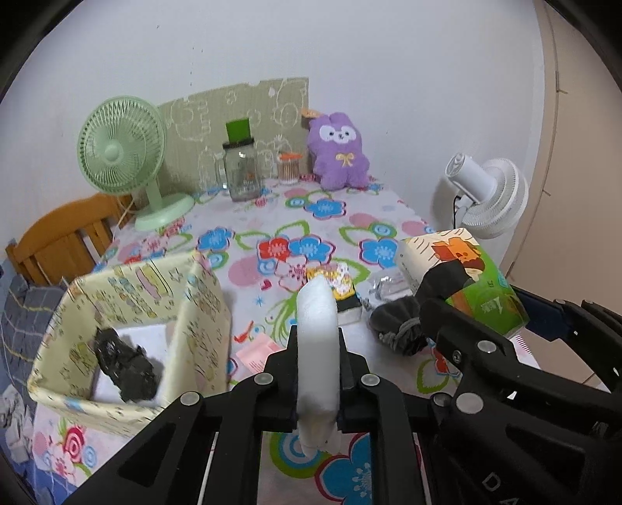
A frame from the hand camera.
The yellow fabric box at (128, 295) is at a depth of 207 millimetres.
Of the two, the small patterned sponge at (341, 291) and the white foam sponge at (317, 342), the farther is the small patterned sponge.
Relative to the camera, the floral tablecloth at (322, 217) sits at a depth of 436 millimetres.
